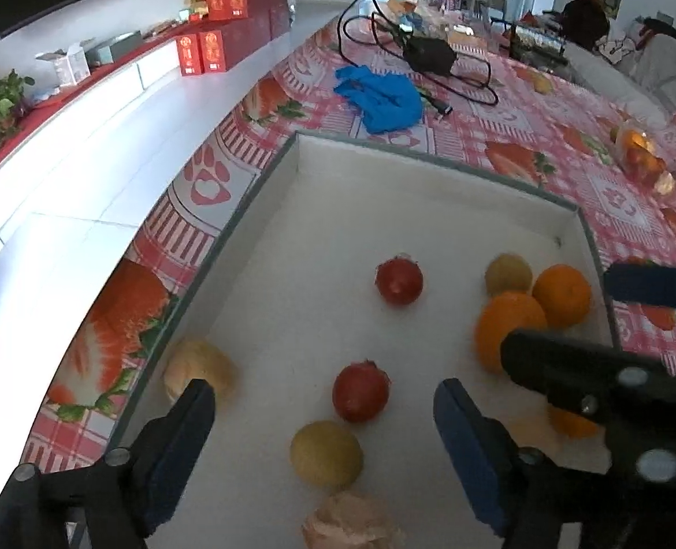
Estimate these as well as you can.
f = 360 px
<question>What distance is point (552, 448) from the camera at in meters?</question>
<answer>0.134m</answer>
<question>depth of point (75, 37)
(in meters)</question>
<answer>1.115m</answer>
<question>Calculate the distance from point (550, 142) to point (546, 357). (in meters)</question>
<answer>0.359m</answer>
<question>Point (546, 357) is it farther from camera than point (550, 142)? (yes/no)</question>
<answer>no</answer>
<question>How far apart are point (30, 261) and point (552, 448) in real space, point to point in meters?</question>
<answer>1.368m</answer>
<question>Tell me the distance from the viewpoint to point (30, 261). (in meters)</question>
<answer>0.870m</answer>
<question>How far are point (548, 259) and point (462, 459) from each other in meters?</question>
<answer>0.184m</answer>
